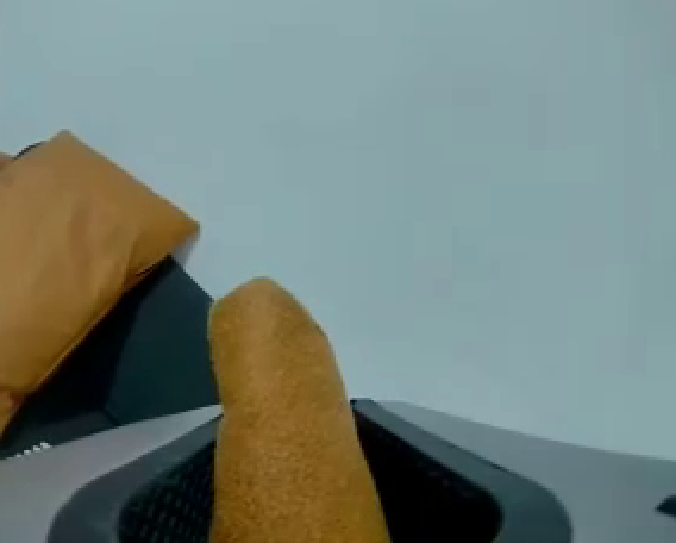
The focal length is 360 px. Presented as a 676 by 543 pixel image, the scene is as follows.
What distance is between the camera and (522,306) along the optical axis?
25.94 inches

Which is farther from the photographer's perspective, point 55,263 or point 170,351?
point 170,351

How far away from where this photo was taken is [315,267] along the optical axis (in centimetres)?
69.3

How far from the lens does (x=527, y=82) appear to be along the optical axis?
641mm

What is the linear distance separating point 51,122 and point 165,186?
453 millimetres

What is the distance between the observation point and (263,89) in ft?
2.266

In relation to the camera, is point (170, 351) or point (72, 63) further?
point (72, 63)

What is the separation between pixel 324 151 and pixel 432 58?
29.9cm

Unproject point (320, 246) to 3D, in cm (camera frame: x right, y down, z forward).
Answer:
(-3.4, -4.8, 69.1)

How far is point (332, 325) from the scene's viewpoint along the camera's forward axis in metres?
0.694

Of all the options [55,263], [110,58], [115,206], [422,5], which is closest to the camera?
[55,263]

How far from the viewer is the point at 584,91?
24.71 inches

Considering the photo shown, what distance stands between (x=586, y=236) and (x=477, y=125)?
30.8 cm

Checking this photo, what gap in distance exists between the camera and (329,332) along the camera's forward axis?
0.695 metres

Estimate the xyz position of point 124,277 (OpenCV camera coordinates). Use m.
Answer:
(-0.363, 0.017, 0.556)

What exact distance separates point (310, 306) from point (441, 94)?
496 millimetres

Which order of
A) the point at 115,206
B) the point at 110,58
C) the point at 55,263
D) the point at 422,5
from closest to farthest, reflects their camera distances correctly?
the point at 55,263 → the point at 115,206 → the point at 422,5 → the point at 110,58

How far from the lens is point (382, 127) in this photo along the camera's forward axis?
2.204 ft

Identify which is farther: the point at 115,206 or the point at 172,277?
the point at 172,277

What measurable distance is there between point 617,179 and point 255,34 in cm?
83.5

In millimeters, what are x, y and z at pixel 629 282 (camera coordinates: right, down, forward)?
(587, 36, 634)

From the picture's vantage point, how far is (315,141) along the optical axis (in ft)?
2.246

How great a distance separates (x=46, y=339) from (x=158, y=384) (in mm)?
237
